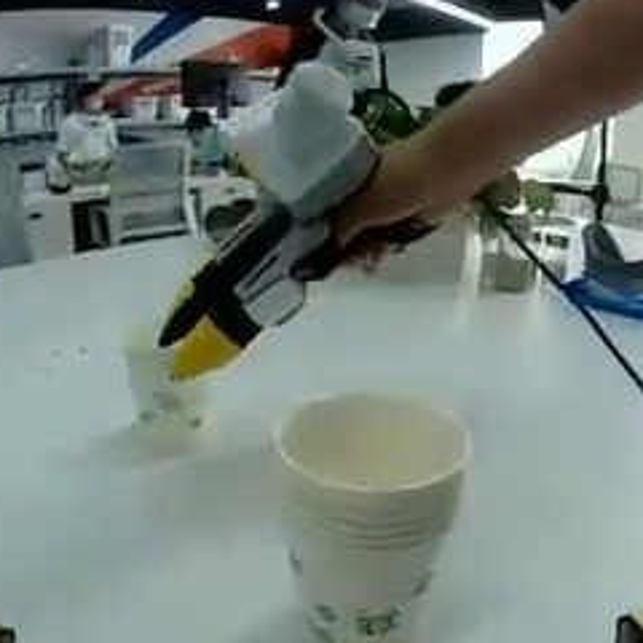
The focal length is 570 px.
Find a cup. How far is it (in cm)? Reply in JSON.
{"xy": [371, 462], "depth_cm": 23.8}
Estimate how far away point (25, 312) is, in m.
0.74
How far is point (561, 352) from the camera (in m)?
0.60
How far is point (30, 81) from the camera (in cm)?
433.5
